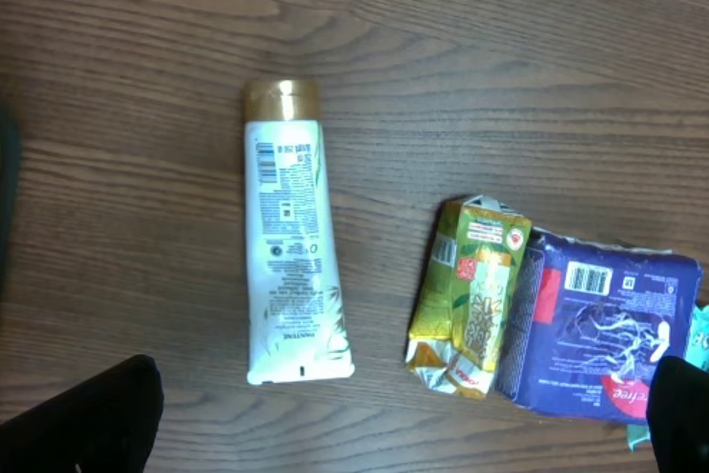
I need the width of the purple Carefree pack. No need to be exact. Tell me briefly.
Answer: I'd say 13 cm.
How far off is the purple Carefree pack from whoever took this picture? No need to be exact. Tell me briefly.
Answer: I'd say 32 cm.
